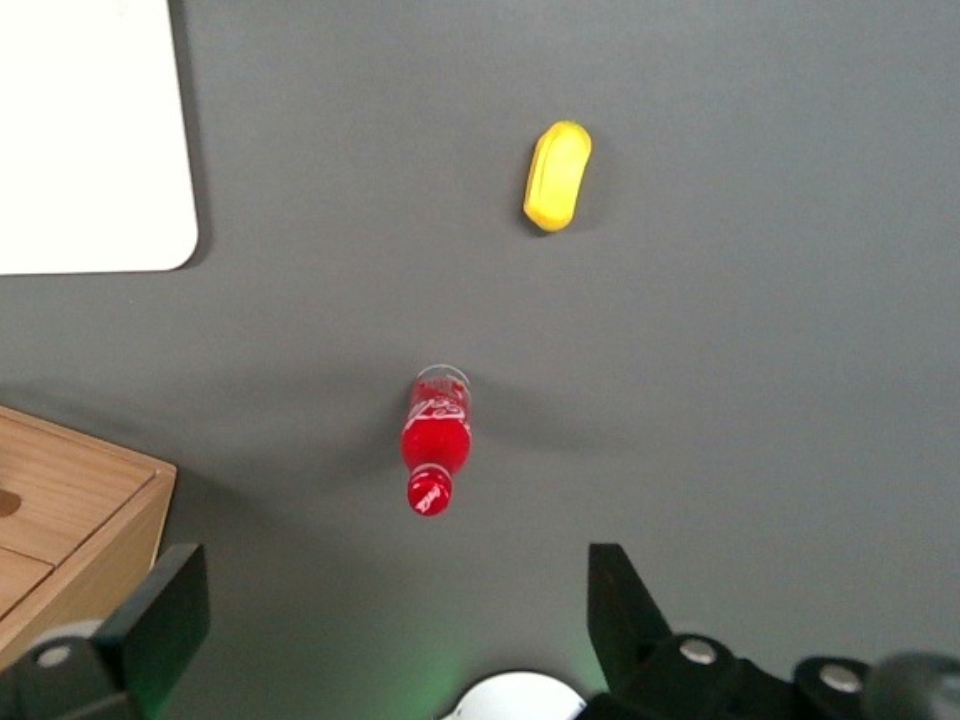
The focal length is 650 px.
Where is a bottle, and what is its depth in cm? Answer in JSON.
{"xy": [435, 438], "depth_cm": 45.5}
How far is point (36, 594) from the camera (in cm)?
42.6
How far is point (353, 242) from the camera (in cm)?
55.1
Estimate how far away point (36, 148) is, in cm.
53.9
